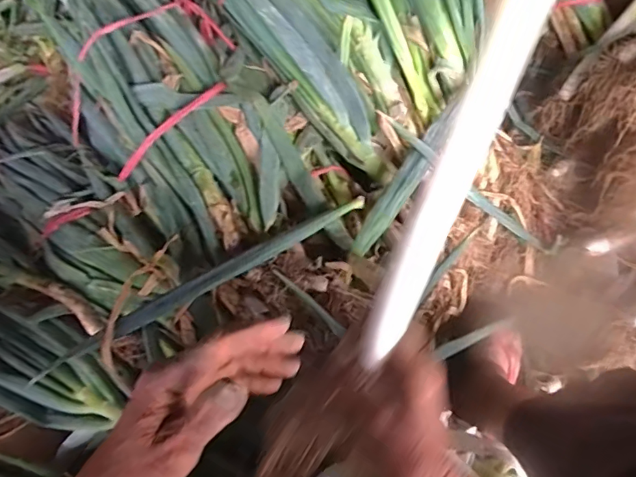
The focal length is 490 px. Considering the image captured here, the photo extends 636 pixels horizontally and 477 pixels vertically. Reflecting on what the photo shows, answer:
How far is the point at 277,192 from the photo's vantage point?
2.559 ft

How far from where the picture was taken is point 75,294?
32.71 inches

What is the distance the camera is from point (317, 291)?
68.3cm

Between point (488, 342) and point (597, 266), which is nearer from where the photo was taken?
point (488, 342)

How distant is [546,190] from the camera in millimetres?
922

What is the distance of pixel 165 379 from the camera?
0.30 m

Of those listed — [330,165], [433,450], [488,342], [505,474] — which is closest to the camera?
[433,450]

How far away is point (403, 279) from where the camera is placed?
13.27 inches

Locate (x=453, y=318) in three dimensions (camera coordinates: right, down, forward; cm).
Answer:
(23.6, 13.9, 83.9)

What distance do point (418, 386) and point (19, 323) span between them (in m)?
0.74

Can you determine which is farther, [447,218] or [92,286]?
[92,286]

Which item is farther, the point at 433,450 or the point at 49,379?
the point at 49,379

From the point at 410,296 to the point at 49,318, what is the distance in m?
0.71

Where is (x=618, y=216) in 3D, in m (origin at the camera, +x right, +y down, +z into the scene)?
(0.561, -0.041, 0.896)

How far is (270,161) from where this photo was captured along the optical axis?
0.80 metres

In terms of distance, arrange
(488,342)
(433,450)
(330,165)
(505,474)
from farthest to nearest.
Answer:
(330,165)
(488,342)
(505,474)
(433,450)

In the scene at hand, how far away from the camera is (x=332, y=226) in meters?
0.73

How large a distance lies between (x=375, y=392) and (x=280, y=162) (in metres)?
0.53

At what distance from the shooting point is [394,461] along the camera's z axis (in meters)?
0.31

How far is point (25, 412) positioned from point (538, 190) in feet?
3.32

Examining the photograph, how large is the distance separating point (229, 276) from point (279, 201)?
0.15 metres

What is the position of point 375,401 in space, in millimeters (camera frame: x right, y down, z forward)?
(40, 113, 336)

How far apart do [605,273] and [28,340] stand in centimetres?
101.2
